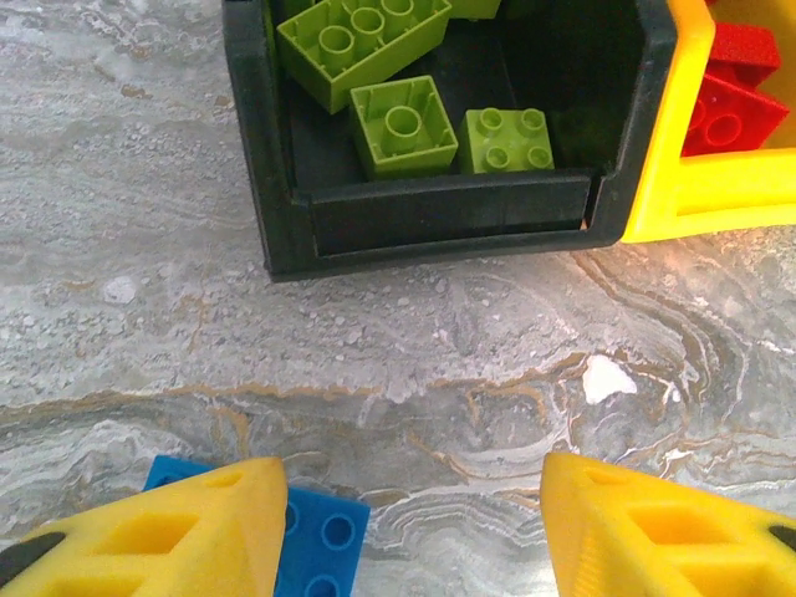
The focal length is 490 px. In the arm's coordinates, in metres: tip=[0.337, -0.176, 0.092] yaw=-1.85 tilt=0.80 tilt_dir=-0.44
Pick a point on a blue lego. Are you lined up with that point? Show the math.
Blue lego: at (321, 537)
Spot straight below the gripper: (375, 478)
Gap right in the image: about -0.017 m
Gap up in the image: about -0.015 m
Image right, in the arm's axes = (cos(yaw), sin(yaw)) = (cos(-1.85), sin(-1.85)) = (-0.276, -0.961)
Image up, in the arm's axes = (-sin(yaw), cos(yaw)) = (0.961, -0.276)
Move = gap right * image right + gap up * image up = -0.017 * (-0.276, -0.961) + (-0.015) * (0.961, -0.276) = (-0.010, 0.020) m
New position = tip + move = (0.337, -0.176) + (-0.010, 0.020) = (0.327, -0.156) m
Distance to move = sqrt((-0.010)^2 + 0.020^2) = 0.022 m
Lined up (within 0.02 m)? 0.022 >= 0.02, so no
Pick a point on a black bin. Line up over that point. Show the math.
Black bin: at (435, 218)
Spot straight below the gripper: (375, 478)
Gap right in the image: about 0.013 m
Gap up in the image: about 0.077 m
Image right, in the arm's axes = (cos(yaw), sin(yaw)) = (cos(-1.85), sin(-1.85)) = (-0.276, -0.961)
Image up, in the arm's axes = (-sin(yaw), cos(yaw)) = (0.961, -0.276)
Move = gap right * image right + gap up * image up = 0.013 * (-0.276, -0.961) + 0.077 * (0.961, -0.276) = (0.070, -0.034) m
New position = tip + move = (0.337, -0.176) + (0.070, -0.034) = (0.407, -0.210) m
Distance to move = sqrt(0.070^2 + (-0.034)^2) = 0.078 m
Lined up before the move (within 0.02 m)? 0.078 >= 0.02, so no
